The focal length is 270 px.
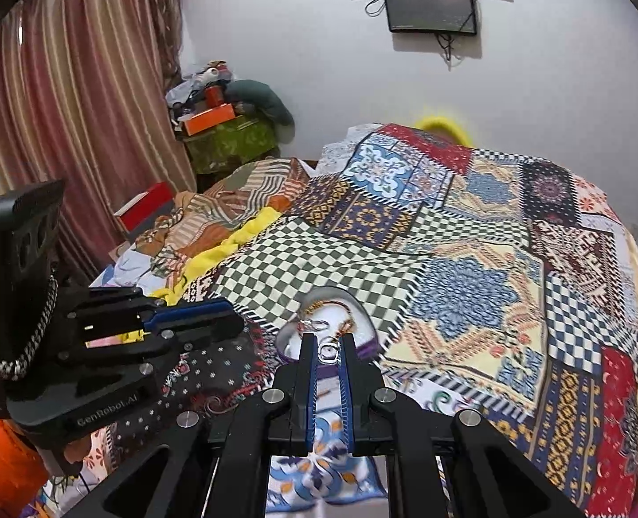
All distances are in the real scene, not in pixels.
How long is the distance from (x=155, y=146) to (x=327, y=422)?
1.85 metres

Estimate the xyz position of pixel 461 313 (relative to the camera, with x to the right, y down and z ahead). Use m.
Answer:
(0.154, 0.056, 0.263)

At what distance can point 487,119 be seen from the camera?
0.95 metres

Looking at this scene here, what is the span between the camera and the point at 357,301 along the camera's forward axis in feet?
0.90

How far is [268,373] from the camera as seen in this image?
263mm

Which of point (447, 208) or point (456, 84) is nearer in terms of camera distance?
point (447, 208)

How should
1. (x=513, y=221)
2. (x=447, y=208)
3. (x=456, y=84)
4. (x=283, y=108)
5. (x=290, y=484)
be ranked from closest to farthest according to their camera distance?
1. (x=290, y=484)
2. (x=513, y=221)
3. (x=447, y=208)
4. (x=456, y=84)
5. (x=283, y=108)

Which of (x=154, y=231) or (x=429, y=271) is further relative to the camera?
(x=154, y=231)

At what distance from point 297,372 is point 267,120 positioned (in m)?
1.73

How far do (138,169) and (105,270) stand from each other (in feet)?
3.12

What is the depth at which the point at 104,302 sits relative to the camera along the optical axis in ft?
0.44

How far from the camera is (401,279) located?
0.32 meters

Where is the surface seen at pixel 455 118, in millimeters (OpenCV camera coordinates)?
(634, -668, 1046)

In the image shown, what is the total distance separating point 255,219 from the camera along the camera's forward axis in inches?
23.64

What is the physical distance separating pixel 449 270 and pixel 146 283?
2.396 ft

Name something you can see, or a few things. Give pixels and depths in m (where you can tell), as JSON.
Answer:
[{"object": "tv", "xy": [432, 6]}, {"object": "bed", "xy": [486, 257], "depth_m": 0.317}]

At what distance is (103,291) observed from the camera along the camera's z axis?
142 mm

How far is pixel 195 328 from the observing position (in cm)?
13.9
